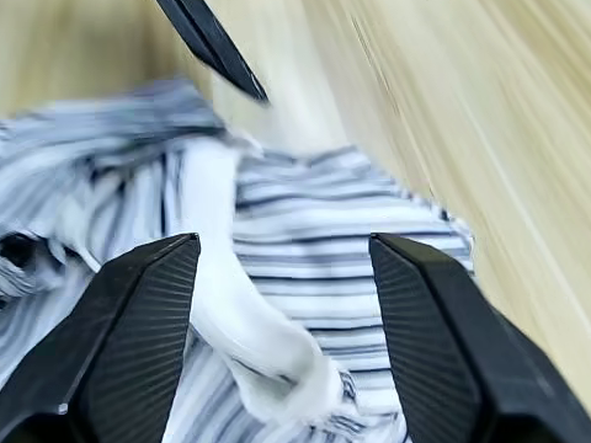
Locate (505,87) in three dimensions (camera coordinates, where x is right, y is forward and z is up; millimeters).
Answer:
(148, 266, 94)

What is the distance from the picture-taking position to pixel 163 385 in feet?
0.25

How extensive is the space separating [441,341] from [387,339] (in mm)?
32

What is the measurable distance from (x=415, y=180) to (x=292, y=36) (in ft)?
0.48

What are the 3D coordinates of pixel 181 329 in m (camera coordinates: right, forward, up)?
(-0.027, 0.090, -0.026)

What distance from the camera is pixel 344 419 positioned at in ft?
0.49

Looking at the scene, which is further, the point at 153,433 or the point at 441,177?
the point at 441,177

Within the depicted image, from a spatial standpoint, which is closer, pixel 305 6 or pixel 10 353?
pixel 10 353

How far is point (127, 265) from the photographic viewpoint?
0.07m

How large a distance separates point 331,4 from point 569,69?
0.18m

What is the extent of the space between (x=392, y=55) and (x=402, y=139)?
0.261 feet

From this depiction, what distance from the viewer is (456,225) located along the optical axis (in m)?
0.20

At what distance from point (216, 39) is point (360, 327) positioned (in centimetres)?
14.0

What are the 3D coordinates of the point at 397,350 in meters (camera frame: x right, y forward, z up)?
(0.022, 0.083, -0.028)

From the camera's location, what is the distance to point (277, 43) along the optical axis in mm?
274

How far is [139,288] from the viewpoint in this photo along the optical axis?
0.220ft

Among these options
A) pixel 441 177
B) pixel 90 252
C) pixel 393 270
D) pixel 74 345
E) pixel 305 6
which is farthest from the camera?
pixel 305 6

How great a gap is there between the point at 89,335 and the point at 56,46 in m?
0.28

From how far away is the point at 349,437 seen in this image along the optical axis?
0.15 metres

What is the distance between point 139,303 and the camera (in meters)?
0.07

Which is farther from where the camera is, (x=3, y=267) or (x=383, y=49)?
(x=383, y=49)

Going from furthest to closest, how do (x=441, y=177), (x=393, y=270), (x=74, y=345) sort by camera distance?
(x=441, y=177)
(x=393, y=270)
(x=74, y=345)

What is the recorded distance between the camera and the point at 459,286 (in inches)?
2.60
